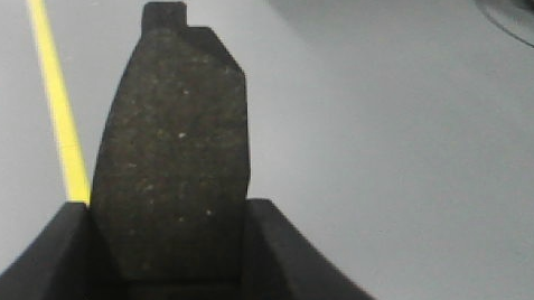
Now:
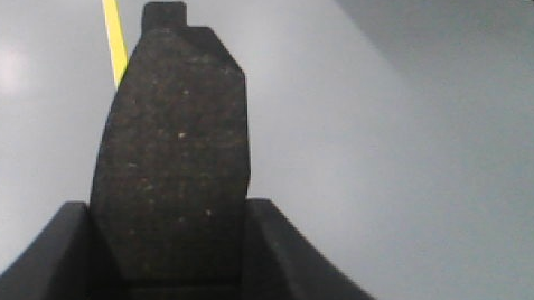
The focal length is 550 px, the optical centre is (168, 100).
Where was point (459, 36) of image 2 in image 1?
[355, 3]
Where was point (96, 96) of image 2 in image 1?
[24, 75]
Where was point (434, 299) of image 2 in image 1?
[327, 219]
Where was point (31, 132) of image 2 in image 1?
out of view
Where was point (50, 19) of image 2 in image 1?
out of view
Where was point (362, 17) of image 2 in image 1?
out of view
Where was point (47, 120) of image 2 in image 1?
out of view
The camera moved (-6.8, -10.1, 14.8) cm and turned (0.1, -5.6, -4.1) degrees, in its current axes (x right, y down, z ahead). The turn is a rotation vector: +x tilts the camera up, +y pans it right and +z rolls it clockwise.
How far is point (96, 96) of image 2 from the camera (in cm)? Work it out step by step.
Match in image 1: (24, 75)
Lens distortion: small
Corrected for the turn = (24, 75) rotated by (-0.1, 5.6, 4.1) degrees = (82, 68)
Disparity in y = 68 - 96 = -28 px
Pixels from centre = 68 - 100 = -32 px
Depth = (focal length * move down - pixels from centre * move ahead) / disparity = (550 * (-10.1) - (-32) * 14.8) / (-28) = (-5555 - (-473.6)) / (-28) = -5081.4 / (-28) = 181.5 cm
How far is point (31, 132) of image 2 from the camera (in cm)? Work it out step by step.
Match in image 1: out of view, so can't triangulate
Depth ≈ 168.3 cm
